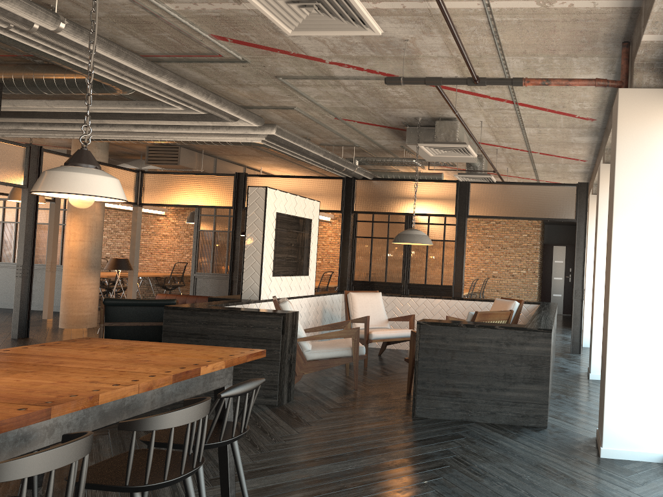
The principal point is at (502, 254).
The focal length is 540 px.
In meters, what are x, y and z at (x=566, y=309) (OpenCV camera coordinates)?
(1.89, 1.63, 15.90)

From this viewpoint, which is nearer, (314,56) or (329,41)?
(329,41)

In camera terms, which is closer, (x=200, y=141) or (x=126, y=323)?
(x=126, y=323)

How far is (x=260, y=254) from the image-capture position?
6.09m

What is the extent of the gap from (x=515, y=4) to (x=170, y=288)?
47.6 feet

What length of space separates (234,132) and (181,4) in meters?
2.38

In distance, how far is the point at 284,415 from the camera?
4.50 m

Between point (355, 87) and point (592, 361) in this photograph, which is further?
point (592, 361)

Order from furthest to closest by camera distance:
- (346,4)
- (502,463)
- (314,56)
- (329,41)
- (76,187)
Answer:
(314,56) > (329,41) > (502,463) > (346,4) > (76,187)

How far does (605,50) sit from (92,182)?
351 centimetres

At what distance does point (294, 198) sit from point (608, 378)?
469cm

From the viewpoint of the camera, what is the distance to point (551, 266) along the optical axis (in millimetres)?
15975

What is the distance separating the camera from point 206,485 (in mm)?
3085

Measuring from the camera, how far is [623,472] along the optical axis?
3581 mm

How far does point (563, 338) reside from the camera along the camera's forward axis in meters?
10.4

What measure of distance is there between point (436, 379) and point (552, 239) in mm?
11741

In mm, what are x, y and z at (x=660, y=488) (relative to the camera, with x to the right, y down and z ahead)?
(983, 1457, 3339)

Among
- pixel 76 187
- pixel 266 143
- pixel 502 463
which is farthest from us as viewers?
pixel 266 143

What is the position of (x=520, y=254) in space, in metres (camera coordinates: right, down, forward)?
(0.45, 0.02, 13.58)

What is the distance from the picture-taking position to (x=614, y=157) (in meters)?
3.97

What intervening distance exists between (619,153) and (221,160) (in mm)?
8569

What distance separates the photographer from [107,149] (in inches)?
357

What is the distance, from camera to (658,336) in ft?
12.6
